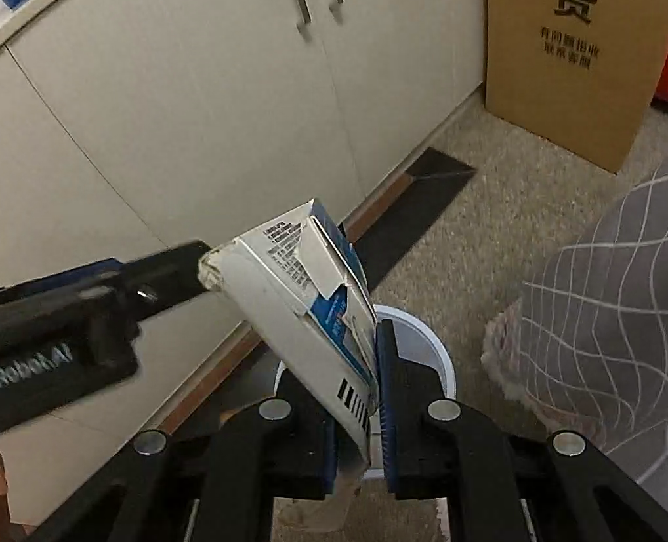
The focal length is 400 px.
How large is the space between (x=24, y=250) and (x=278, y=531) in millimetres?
683

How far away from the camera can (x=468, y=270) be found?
35.47 inches

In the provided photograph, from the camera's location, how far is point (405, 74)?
0.773m

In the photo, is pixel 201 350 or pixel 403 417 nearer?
pixel 403 417

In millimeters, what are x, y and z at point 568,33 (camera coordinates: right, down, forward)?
(533, -535, 687)

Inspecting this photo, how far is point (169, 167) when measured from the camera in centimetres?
52.7

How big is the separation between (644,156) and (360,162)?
0.881 metres

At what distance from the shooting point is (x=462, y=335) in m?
0.829

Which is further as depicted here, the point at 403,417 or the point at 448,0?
the point at 448,0

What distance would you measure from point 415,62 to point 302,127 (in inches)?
12.47

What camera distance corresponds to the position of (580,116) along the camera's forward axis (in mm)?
851

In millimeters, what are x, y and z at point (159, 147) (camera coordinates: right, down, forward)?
(-241, -163, 496)

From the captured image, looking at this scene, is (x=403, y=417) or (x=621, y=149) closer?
(x=403, y=417)

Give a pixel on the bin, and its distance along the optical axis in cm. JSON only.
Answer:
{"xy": [422, 345], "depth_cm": 60.3}

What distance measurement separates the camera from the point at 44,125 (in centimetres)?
35.8

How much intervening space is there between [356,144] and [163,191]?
419 millimetres

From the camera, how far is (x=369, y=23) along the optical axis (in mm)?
612

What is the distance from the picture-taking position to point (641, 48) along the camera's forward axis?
1.892 feet
